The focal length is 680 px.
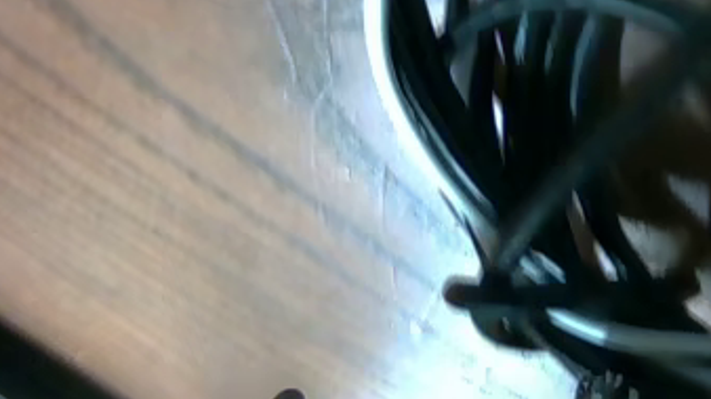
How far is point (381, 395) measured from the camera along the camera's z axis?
17.4cm

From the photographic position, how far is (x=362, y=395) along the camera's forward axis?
0.178 meters

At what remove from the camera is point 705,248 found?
112 mm

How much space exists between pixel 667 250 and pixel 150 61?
0.385 ft

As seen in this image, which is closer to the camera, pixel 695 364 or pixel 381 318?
pixel 695 364

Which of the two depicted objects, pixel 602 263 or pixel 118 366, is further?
pixel 118 366

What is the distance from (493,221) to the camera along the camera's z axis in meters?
0.101

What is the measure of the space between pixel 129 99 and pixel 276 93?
45 mm

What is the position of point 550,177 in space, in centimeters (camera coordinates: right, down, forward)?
(2.9, -0.3, 9.9)

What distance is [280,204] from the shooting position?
159 mm

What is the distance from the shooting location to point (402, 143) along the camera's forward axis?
134mm

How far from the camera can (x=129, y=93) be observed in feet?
0.552

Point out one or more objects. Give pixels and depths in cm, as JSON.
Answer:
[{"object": "coil", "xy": [600, 145], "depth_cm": 9.8}]

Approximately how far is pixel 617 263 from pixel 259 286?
0.319 ft

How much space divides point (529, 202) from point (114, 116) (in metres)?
0.116

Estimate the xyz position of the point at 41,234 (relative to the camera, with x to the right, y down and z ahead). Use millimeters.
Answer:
(-96, 11, 219)

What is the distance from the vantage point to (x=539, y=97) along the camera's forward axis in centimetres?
9.8
